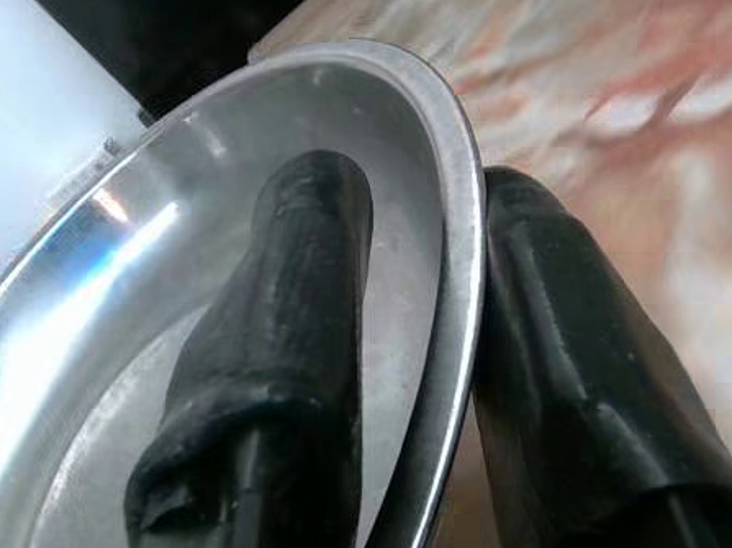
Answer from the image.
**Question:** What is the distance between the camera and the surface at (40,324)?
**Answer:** About 221 millimeters from the camera.

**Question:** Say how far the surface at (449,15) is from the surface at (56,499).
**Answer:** approx 437 millimeters

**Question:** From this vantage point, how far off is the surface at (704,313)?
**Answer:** Roughly 151 millimeters from the viewpoint.

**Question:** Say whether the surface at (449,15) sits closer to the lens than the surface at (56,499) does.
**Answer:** no

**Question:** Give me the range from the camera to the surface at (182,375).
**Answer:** The camera is 66 millimeters from the surface at (182,375).

